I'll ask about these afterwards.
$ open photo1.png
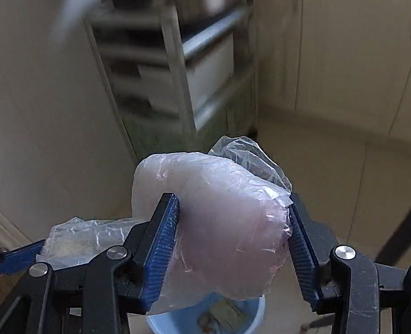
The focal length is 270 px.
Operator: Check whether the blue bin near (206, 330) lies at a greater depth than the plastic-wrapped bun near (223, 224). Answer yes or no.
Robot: Yes.
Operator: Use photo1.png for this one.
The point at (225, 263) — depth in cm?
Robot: About 12.2 cm.
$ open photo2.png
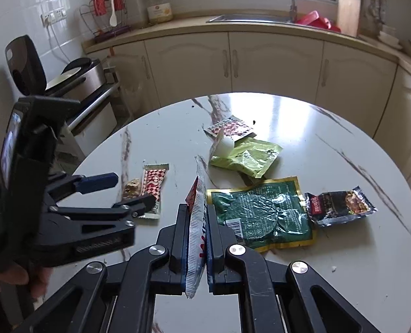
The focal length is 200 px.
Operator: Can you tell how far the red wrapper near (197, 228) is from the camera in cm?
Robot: About 10.2 cm.
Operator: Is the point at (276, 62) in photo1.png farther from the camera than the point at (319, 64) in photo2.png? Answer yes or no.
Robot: Yes.
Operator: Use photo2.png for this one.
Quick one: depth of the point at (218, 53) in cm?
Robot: About 82.3 cm.
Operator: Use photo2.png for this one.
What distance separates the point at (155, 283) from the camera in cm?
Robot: About 6.5 cm.
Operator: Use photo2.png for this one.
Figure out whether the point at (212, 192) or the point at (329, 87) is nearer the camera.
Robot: The point at (212, 192).
